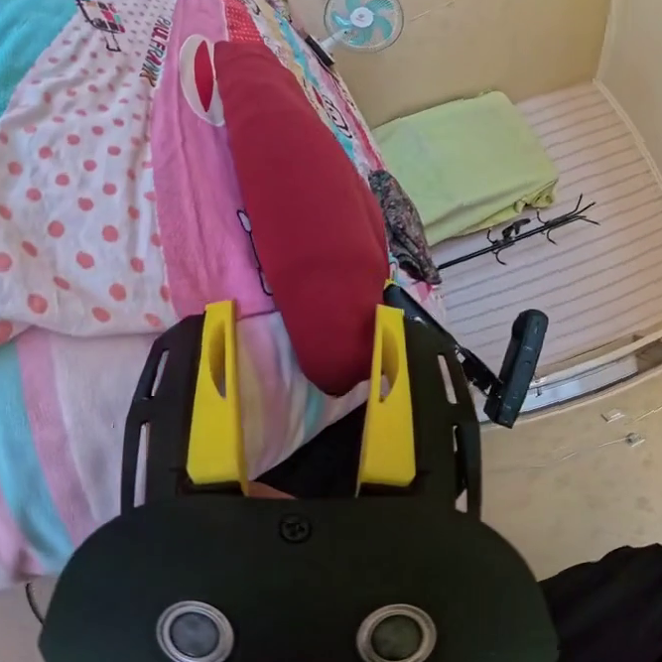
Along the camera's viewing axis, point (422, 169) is 7.1 feet out.
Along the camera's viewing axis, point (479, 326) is 9.0 feet out.
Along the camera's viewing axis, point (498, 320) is 8.6 feet out.
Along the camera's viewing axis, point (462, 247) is 8.3 feet out.
